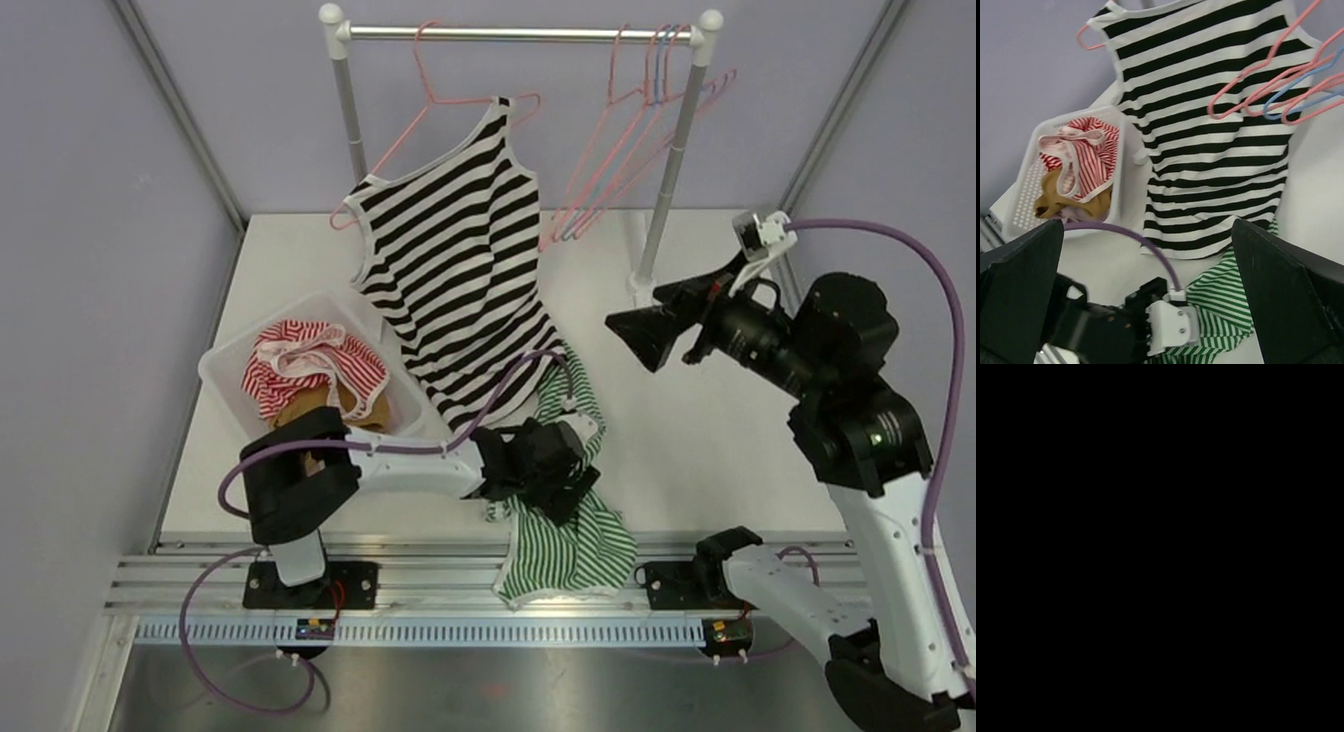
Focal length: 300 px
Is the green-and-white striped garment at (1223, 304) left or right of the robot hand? right
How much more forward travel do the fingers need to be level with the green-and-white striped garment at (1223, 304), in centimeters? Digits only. 7.8
